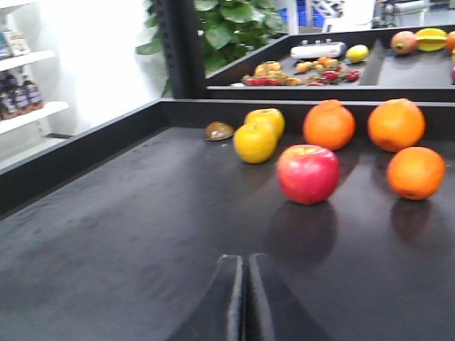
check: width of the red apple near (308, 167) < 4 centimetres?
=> no
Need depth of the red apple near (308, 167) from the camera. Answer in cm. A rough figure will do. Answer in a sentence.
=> Seen from the camera, the red apple near (308, 167) lies at a depth of 63 centimetres.
